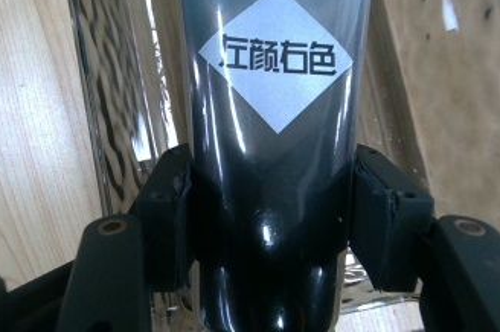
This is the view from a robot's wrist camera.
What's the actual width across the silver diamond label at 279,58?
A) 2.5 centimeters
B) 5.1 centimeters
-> A
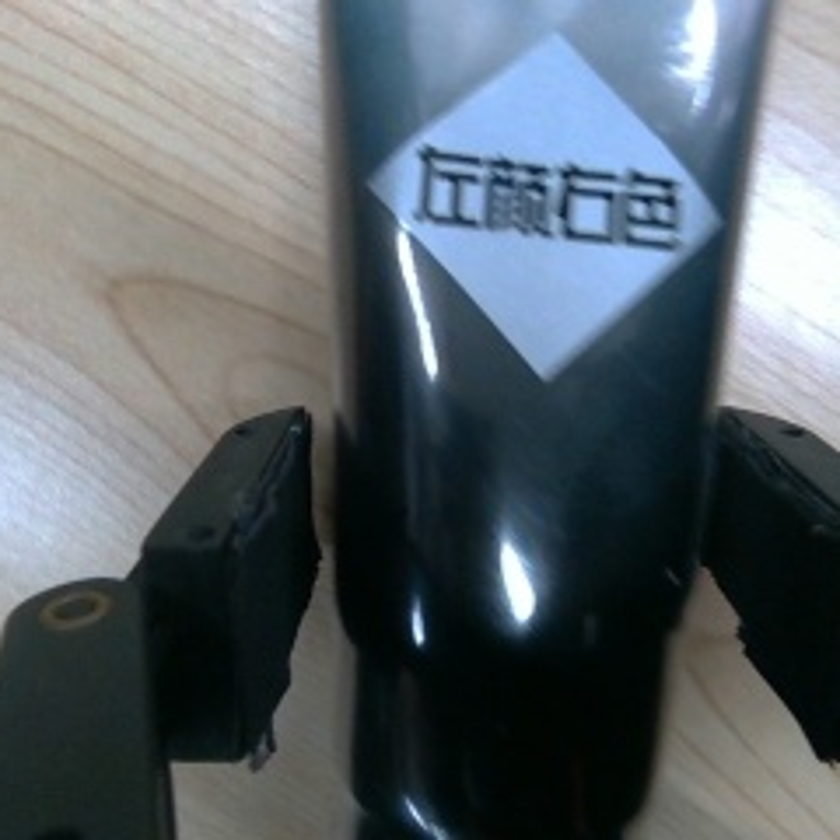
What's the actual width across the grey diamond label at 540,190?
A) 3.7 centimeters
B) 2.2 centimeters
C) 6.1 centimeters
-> B
